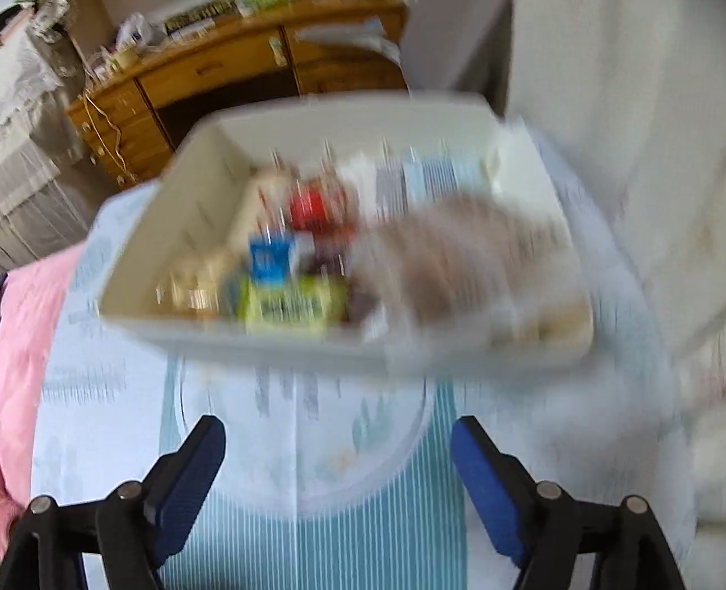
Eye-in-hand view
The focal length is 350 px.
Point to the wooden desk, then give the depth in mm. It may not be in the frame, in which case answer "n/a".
column 236, row 70, 828 mm
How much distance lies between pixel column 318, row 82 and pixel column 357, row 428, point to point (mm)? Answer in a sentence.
The segment joining pixel column 318, row 82 and pixel column 357, row 428 has a length of 1016 mm.
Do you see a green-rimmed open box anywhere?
no
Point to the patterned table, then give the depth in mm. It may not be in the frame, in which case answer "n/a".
column 315, row 558, 174 mm
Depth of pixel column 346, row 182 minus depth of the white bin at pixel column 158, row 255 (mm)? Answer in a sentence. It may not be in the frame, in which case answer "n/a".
Compared with the white bin at pixel column 158, row 255, pixel column 346, row 182 is farther from the lens by 62 mm.
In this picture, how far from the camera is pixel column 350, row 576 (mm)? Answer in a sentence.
The photo places pixel column 350, row 576 at a depth of 166 mm.
